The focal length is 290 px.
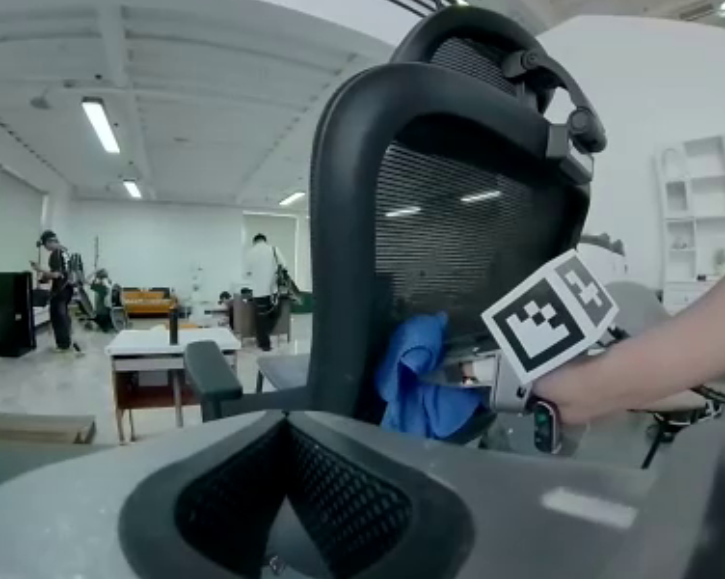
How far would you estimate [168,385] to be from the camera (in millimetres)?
1356

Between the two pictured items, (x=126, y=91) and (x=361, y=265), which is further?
(x=126, y=91)

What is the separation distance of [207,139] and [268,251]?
5.792 ft

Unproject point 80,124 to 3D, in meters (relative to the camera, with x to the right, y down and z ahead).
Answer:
(-3.199, -2.000, 2.071)

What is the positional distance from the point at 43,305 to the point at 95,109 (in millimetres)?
4039

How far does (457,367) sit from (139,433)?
203.2 cm

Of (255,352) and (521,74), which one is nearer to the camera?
(521,74)

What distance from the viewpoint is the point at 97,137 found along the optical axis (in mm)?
2469

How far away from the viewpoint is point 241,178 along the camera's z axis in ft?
14.392

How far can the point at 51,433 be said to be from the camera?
941 mm

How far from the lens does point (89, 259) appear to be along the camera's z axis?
3.533 meters

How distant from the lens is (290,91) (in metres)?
2.452

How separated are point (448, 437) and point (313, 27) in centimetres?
215.1

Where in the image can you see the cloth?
(413, 373)

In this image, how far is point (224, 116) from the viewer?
2.730 metres

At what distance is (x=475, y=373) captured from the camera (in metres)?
0.276

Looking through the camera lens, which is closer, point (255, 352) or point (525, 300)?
point (525, 300)

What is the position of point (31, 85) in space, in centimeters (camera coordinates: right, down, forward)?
(-290.1, -194.6, 119.1)
